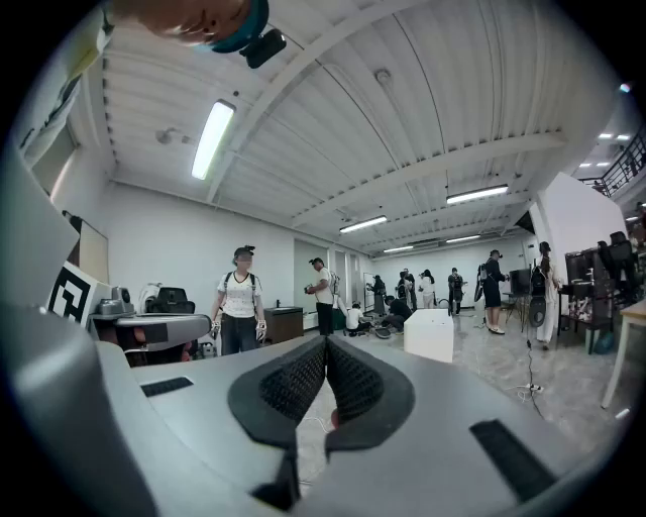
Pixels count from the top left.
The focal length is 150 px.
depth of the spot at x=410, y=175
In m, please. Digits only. 2.13
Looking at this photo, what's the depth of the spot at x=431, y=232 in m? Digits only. 4.95
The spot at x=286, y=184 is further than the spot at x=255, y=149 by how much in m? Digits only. 0.82
